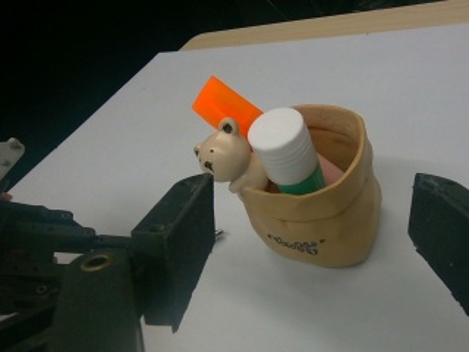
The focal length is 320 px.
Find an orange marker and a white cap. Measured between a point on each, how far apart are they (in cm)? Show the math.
Orange marker: pixel (220, 103), depth ≈ 16.3 cm
White cap: pixel (279, 135), depth ≈ 13.3 cm
Gap in the image plane ≈ 3.7 cm
Depth gap = 16.3 - 13.3 = 3.0 cm
Straight-line distance = sqrt(gap in the image plane^2 + depth gap^2) = sqrt(3.7^2 + 3.0^2) = 4.8 cm
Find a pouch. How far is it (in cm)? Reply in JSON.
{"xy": [315, 226], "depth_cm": 15.9}
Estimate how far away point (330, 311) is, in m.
0.18
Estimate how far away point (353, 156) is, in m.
0.19
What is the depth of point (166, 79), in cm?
48.8
